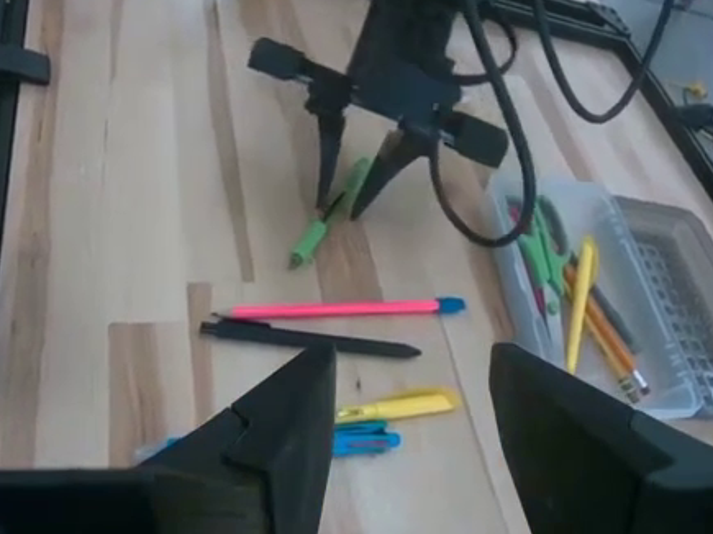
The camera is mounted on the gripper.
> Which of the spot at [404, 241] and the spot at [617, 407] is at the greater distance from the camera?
spot at [404, 241]
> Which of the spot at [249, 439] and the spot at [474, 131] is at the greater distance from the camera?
spot at [474, 131]
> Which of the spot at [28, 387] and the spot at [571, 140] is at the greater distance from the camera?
spot at [571, 140]
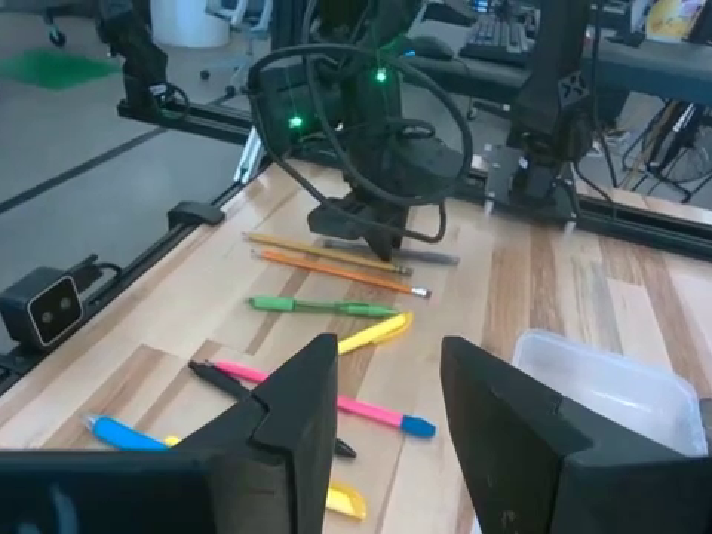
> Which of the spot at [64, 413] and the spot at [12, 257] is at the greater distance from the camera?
spot at [12, 257]
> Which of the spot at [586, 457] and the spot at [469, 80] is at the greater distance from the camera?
spot at [469, 80]
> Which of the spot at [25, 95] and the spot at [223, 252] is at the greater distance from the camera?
spot at [25, 95]
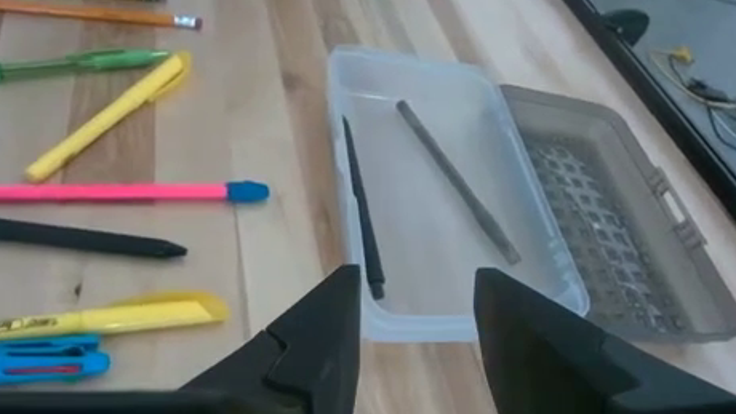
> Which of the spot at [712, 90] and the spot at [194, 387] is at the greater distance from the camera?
spot at [712, 90]
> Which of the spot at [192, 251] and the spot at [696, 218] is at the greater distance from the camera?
spot at [696, 218]
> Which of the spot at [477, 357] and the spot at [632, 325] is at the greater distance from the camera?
spot at [632, 325]
